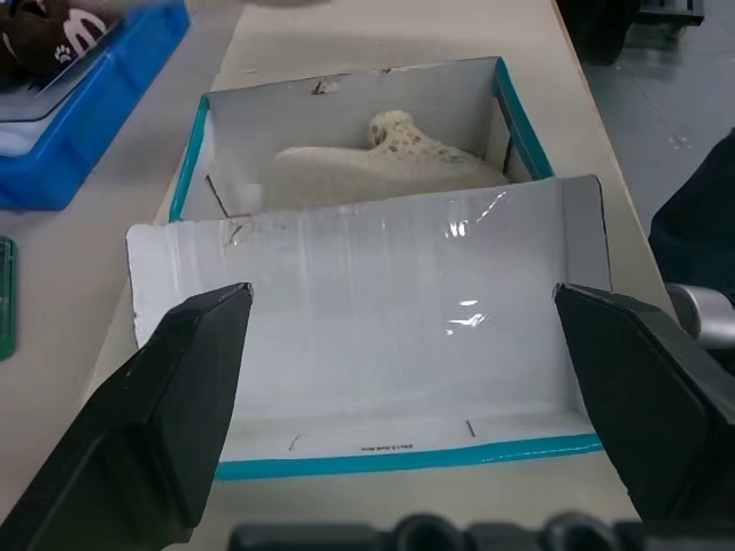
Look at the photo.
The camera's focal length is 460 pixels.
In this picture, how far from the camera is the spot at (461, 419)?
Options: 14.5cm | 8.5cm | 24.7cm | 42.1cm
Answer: 24.7cm
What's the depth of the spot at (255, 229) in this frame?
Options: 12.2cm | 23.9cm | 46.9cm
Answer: 23.9cm
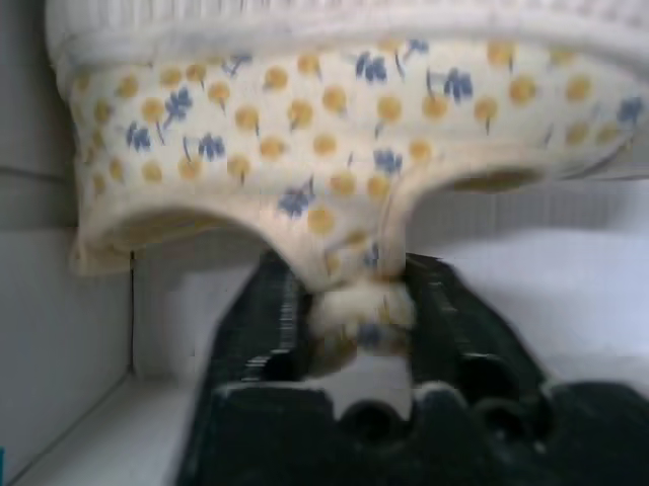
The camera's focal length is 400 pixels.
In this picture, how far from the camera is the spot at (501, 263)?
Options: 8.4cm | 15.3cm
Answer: 15.3cm
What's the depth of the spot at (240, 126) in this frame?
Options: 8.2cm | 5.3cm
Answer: 8.2cm
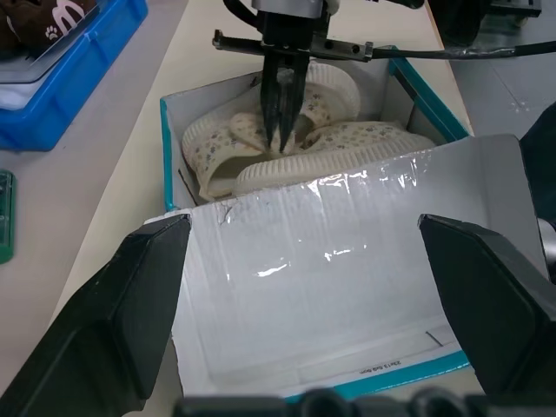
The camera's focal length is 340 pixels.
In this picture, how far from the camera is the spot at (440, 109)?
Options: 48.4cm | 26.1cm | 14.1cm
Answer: 26.1cm
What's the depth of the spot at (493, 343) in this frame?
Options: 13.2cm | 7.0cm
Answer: 7.0cm
